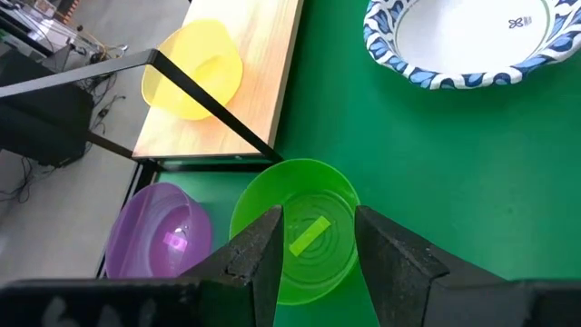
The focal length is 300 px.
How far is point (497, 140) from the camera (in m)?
0.240
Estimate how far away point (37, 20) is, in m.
2.732
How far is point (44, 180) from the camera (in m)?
2.161
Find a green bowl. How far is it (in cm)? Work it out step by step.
Location: (300, 238)
Opposite edges: (262, 173), (341, 280)
Size in pixels = √((341 − 262)² + (280 − 173)²) = 133 px
Physical size ≈ 11.8 cm
Distance = focal length × physical size ÷ size in pixels = 300 × 11.8 ÷ 133 = 26.6 cm
